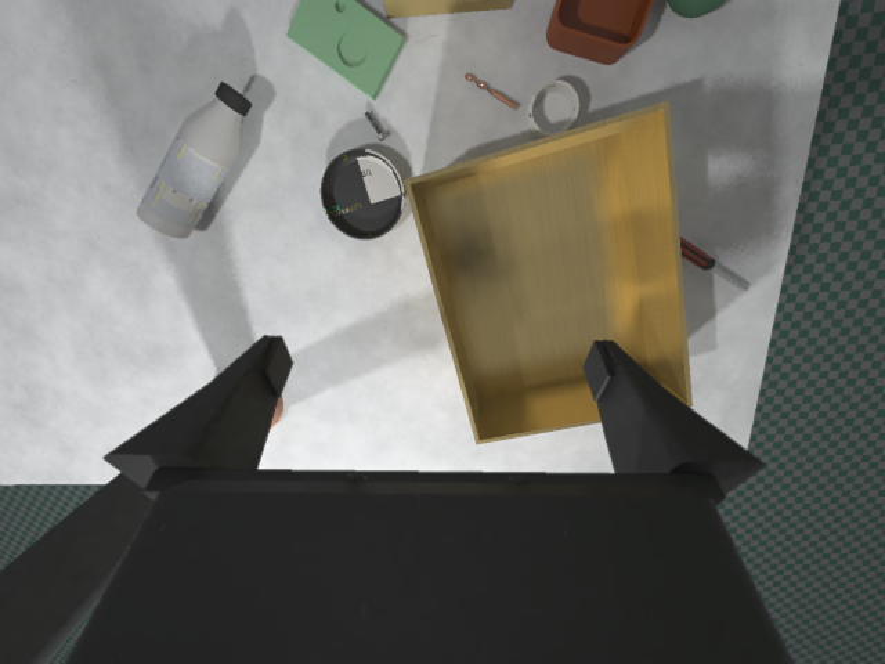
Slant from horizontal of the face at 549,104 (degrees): 0
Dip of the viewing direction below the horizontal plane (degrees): 72
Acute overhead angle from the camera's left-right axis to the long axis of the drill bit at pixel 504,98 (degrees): 29
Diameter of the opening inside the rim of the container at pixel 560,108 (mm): 41
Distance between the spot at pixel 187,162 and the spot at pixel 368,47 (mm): 211
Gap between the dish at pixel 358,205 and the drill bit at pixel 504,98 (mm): 108
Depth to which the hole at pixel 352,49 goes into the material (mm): 3
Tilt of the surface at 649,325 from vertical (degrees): 1
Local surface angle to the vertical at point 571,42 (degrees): 0
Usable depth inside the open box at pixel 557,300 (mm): 85
